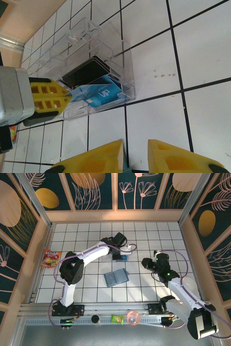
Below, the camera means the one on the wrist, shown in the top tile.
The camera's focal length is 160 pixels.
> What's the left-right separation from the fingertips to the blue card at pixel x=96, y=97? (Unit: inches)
2.4 inches left
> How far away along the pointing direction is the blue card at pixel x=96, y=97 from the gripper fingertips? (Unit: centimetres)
Roughly 17.2 centimetres
